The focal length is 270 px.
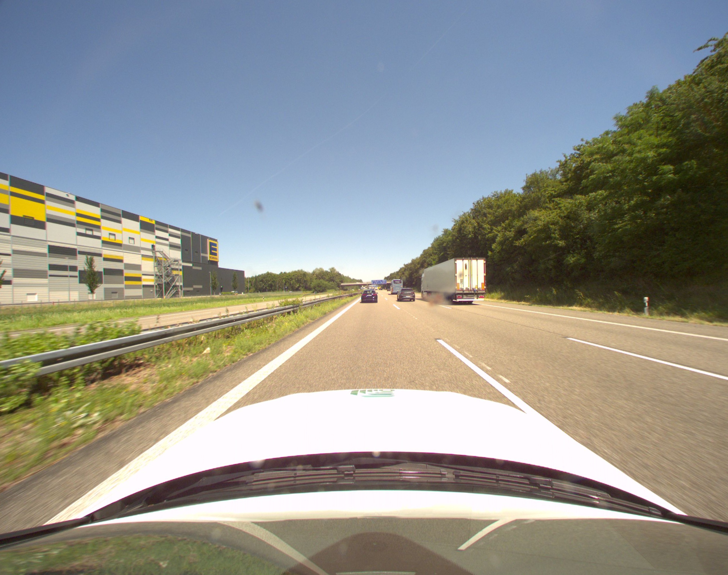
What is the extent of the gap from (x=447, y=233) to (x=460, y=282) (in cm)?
4310

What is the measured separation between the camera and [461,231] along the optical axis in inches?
1942

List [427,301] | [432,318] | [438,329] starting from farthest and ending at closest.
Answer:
1. [427,301]
2. [432,318]
3. [438,329]

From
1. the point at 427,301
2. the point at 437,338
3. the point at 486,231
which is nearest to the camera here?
the point at 437,338

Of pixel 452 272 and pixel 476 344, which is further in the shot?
pixel 452 272

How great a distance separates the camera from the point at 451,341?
7.65m

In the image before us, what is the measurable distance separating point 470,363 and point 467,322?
22.0 ft

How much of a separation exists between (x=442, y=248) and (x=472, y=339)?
59802 mm

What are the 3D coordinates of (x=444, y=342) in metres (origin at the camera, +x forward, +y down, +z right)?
(7.52, 1.54, 2.08)

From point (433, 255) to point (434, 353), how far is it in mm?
75943

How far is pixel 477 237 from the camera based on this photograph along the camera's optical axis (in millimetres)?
45362

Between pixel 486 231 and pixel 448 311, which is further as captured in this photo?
pixel 486 231

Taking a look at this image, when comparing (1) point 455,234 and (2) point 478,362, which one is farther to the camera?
(1) point 455,234

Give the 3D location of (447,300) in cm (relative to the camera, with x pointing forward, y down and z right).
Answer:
(2577, 140, 740)

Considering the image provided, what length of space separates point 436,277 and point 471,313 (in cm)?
1401

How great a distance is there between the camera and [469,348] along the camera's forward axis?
674 centimetres

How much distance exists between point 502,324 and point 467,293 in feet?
38.0

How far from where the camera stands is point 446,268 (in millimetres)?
25537

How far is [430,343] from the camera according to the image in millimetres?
7407

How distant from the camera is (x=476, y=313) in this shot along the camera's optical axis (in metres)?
15.5

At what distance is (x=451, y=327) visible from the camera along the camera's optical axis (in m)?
10.3

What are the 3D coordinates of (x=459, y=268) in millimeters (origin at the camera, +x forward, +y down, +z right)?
(21913, -1389, 7241)

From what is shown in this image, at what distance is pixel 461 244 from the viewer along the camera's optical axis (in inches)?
2012
